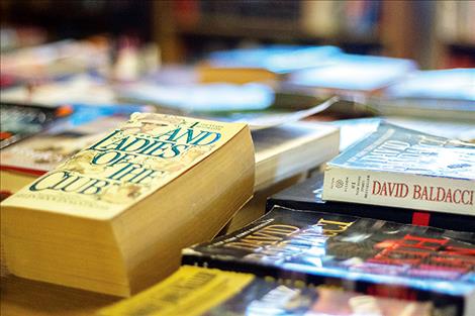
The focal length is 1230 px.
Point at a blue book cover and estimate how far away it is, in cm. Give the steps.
Pixel: (354, 73)
Edge pixels: (289, 79), (416, 67)
Apparent size = √((416 − 289)² + (79 − 67)²) = 128 px
Physical size ≈ 15.0 cm
Depth = focal length × physical size / apparent size = 1230 × 15.0 / 128 = 144.1 cm
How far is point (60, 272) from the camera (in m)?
0.810
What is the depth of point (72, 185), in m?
0.815
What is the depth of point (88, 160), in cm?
84.5
